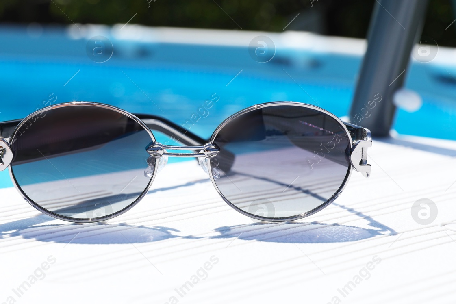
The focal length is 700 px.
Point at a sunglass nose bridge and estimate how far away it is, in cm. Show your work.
Location: (194, 149)
Edges: (147, 150), (218, 151)
Size in the image = sqrt((218 - 147)**2 + (151 - 150)**2) = 71 px
Physical size ~ 2.7 cm
Distance = focal length * physical size / size in the image = 700 * 2.7 / 71 = 26.6 cm
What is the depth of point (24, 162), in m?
0.26
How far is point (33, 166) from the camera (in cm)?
26.0
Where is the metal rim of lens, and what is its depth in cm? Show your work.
Location: (73, 219)
Edges: (19, 193), (150, 130)
Size in the image = sqrt((150 - 19)**2 + (193 - 130)**2) = 145 px
Physical size ~ 5.3 cm
Distance = focal length * physical size / size in the image = 700 * 5.3 / 145 = 25.6 cm
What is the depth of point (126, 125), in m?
0.27
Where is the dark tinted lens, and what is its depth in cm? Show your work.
Location: (81, 161)
Edges: (14, 157), (146, 165)
Size in the image = sqrt((146 - 14)**2 + (165 - 157)**2) = 132 px
Physical size ~ 5.0 cm
Distance = focal length * physical size / size in the image = 700 * 5.0 / 132 = 26.5 cm
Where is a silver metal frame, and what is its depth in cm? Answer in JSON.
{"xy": [197, 151], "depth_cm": 26.8}
